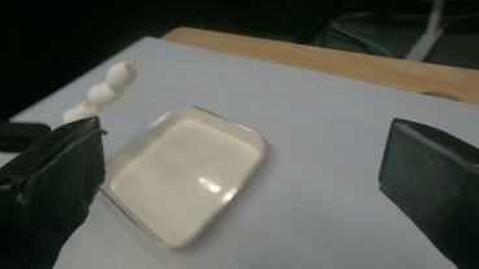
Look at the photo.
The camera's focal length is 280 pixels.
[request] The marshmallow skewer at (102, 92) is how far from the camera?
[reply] 23.5 centimetres.
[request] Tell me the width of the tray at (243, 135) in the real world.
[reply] 14.9 centimetres.
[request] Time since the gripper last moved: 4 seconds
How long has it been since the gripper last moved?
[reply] It has been 4 seconds since the gripper last moved.
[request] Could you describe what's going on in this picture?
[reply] A pale surface holds a shallow, cream-coloured dish with rounded corners, and beside it are white round pieces on a stick. Two dark gripper fingers reach in from the left and right edges. Behind the surface there is a strip of light wood and a dark background.
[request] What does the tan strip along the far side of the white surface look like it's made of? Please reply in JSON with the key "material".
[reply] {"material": "wood"}
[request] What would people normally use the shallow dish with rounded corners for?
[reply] It is normally used for holding or serving food or small items.
